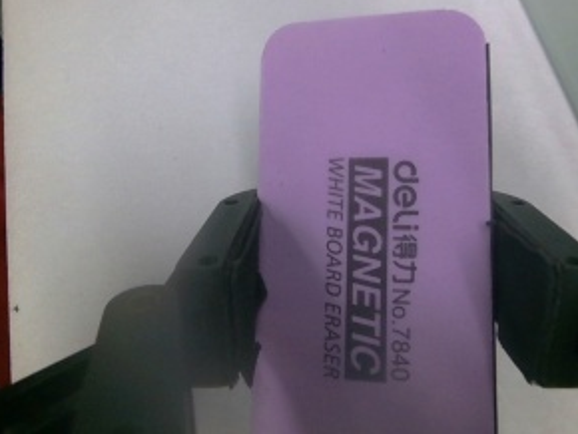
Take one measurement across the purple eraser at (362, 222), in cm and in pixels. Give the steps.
Physical size ≈ 4.2 cm
Opposite edges: (262, 222), (487, 222)
Apparent size = 487 - 262 = 225 px
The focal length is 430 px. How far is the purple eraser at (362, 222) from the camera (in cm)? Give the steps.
Depth = focal length · physical size / apparent size = 430 · 4.2 / 225 = 8.0 cm
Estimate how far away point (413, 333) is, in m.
0.075
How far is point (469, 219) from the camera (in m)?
0.077
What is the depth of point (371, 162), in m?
0.081
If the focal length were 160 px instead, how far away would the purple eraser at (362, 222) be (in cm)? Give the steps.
Depth = focal length · physical size / apparent size = 160 · 4.2 / 225 = 3.0 cm
